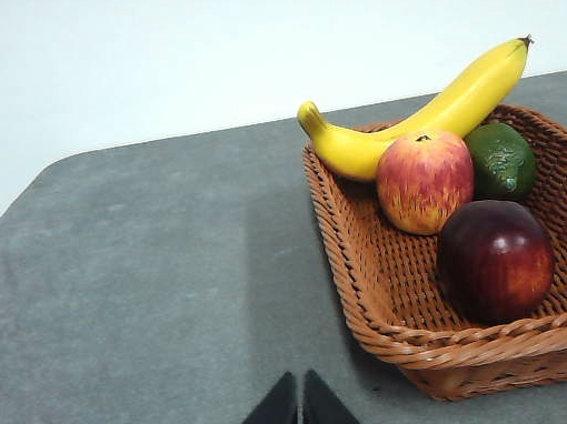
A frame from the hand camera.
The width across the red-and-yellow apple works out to 68 mm.
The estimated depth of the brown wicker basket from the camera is 204 mm.
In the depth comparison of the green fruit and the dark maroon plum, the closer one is the dark maroon plum.
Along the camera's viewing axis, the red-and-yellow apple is 343 mm out.
